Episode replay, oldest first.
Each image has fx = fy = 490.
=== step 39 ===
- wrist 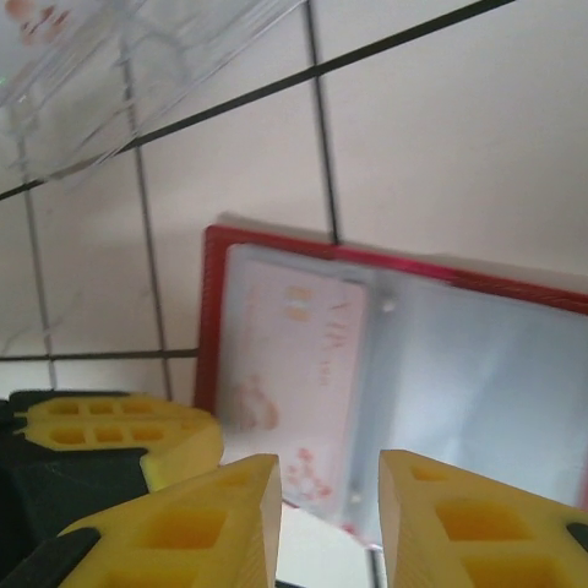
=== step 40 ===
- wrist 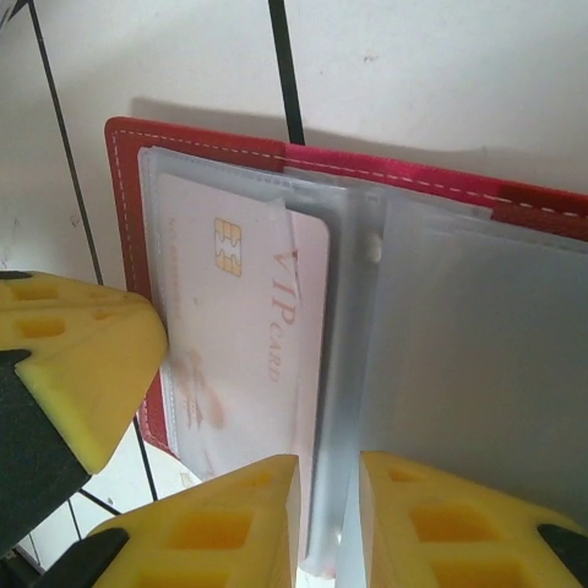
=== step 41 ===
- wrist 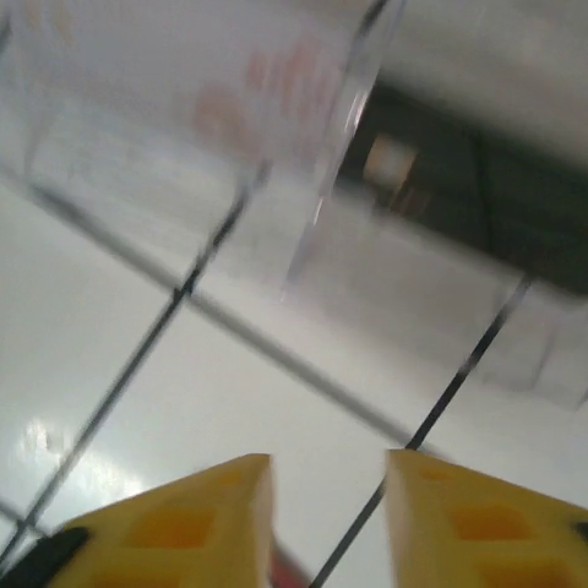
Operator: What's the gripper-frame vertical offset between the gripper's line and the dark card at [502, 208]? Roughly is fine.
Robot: 24 mm up
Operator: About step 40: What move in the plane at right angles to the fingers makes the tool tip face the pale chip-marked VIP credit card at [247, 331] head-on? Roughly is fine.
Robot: 17 mm to the left, then 19 mm up
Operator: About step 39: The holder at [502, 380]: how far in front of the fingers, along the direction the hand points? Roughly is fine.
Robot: about 52 mm
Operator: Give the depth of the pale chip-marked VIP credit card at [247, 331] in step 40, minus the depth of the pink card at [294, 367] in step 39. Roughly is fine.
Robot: -73 mm
